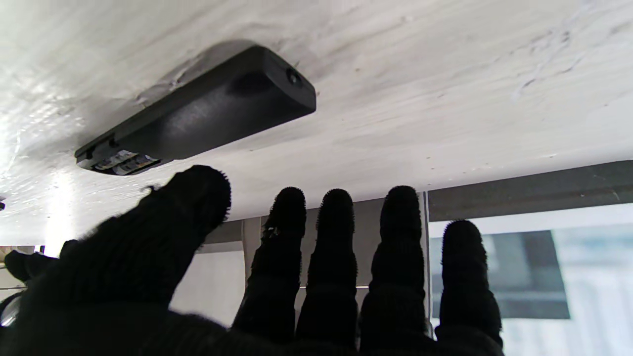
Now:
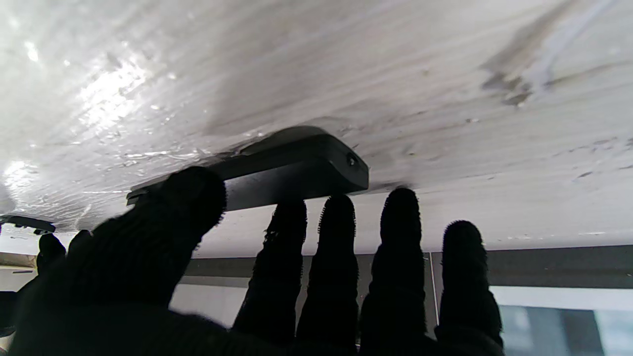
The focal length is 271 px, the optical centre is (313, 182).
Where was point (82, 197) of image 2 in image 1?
[29, 164]
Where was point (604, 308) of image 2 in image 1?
[560, 227]
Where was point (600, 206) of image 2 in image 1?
[549, 122]
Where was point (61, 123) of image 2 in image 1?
out of view
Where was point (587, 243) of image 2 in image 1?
[544, 168]
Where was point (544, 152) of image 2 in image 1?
[486, 56]
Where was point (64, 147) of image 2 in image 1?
out of view
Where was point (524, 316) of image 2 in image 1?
[490, 242]
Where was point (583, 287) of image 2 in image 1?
[542, 210]
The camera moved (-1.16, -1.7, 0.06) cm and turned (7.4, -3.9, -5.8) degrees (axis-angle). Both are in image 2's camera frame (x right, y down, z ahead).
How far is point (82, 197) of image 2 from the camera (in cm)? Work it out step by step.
Match in image 1: (29, 164)
Lens distortion: small
With the camera's turn undone = (29, 164) rotated by (-7.4, 3.9, 5.8) degrees = (68, 173)
Disparity in y = 173 - 197 = -24 px
Pixels from centre = 173 - 182 = -9 px
Depth = (focal length * move down - pixels from centre * move ahead) / disparity = (271 * (-1.7) - (-9) * 0.06) / (-24) = (-460.7 - (-0.54)) / (-24) = -460.16 / (-24) = 19.2 cm
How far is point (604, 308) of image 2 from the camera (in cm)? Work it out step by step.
Match in image 1: (560, 227)
Lens distortion: too large to triangulate
Depth by eye: about 34.8 cm
